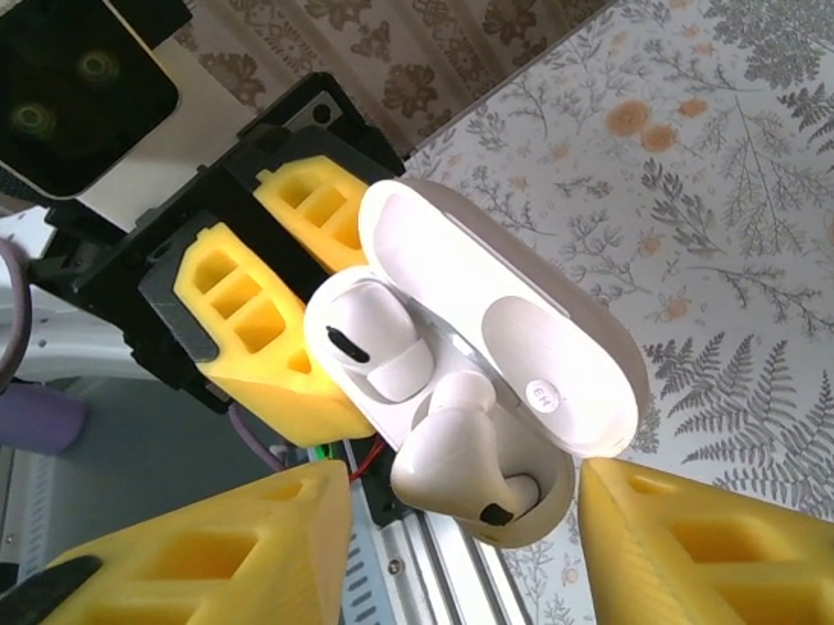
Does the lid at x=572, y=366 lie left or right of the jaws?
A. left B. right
B.
